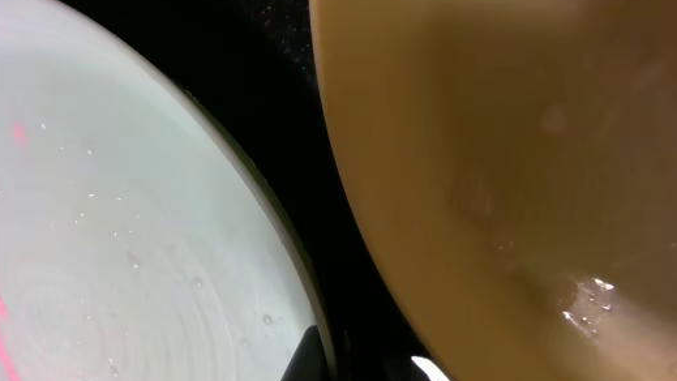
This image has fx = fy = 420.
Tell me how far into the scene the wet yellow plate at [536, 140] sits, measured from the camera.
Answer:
0.080 m.
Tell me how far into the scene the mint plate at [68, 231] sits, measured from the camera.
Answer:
0.120 m.
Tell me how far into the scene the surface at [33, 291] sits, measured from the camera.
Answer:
0.131 m.
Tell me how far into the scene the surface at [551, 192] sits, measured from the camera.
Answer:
0.081 m.
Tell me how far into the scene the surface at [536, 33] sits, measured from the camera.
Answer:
0.075 m.
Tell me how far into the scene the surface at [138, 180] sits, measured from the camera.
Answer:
0.109 m.
